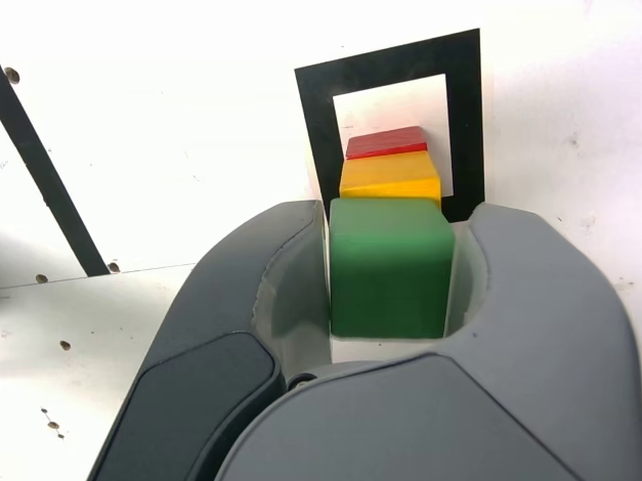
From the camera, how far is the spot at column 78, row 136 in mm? 249
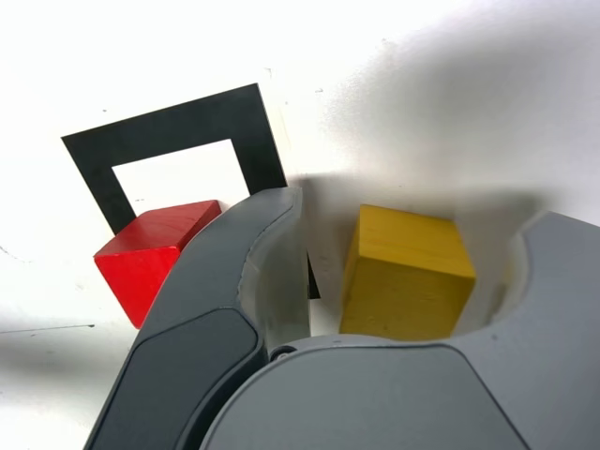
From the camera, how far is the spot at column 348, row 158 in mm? 150
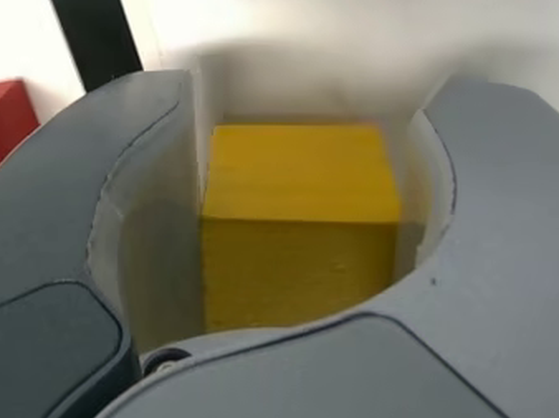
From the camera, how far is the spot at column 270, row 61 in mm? 169
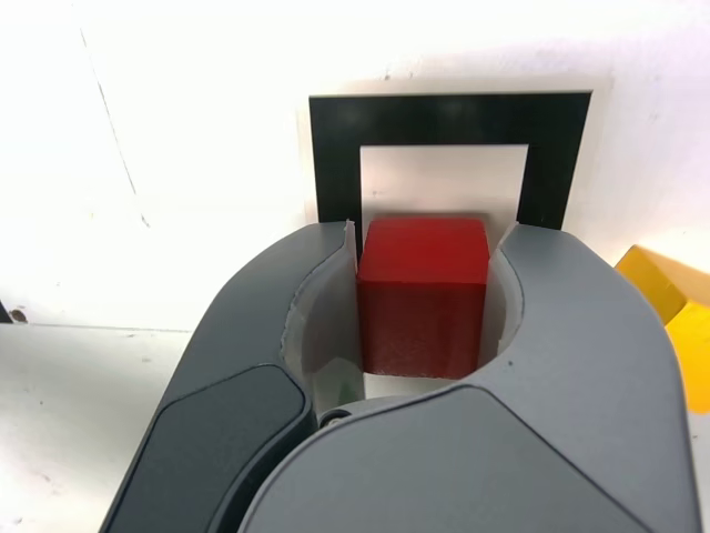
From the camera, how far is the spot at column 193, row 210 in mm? 184
